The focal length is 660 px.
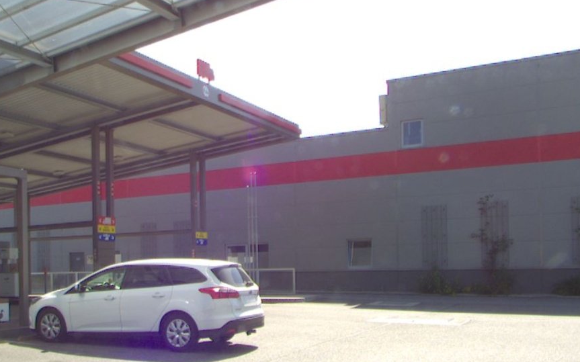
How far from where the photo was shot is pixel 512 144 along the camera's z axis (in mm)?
28508

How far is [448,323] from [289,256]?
16295mm

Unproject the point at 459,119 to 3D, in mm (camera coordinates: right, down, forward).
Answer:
(6947, -2359, 29431)

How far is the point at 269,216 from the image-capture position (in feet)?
106

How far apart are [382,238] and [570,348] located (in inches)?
706

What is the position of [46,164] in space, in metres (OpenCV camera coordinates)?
(-10.21, -0.74, 26.85)

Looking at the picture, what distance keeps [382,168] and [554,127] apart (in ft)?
22.4

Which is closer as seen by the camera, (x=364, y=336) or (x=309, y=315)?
(x=364, y=336)

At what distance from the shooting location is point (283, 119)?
25.0 meters

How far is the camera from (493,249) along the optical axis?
1113 inches

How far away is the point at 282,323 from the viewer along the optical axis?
15800mm

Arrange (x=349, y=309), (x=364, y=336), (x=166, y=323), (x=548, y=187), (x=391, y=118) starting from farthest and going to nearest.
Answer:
1. (x=391, y=118)
2. (x=548, y=187)
3. (x=349, y=309)
4. (x=364, y=336)
5. (x=166, y=323)

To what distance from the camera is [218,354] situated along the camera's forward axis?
33.7 feet

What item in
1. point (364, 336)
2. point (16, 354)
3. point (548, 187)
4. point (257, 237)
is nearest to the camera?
point (16, 354)

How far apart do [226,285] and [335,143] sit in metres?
21.4

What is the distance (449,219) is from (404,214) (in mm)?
1908

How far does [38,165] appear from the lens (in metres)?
27.0

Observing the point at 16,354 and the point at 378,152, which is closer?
the point at 16,354

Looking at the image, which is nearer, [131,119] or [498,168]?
[131,119]

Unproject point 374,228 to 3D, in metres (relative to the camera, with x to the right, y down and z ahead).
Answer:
(3.68, 2.07, 30.35)

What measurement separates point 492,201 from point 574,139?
362 centimetres

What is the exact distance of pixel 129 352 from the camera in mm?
10190

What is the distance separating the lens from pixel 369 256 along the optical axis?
3054 centimetres
